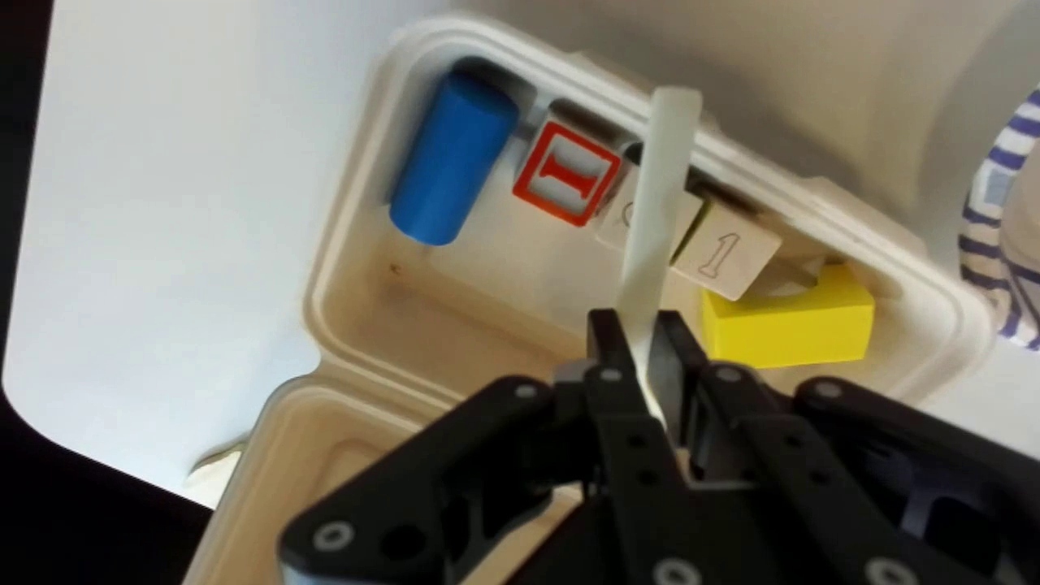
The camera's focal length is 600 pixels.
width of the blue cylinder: 3.0 cm
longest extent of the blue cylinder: 6.5 cm
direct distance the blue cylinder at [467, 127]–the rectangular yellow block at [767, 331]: 14.2 cm
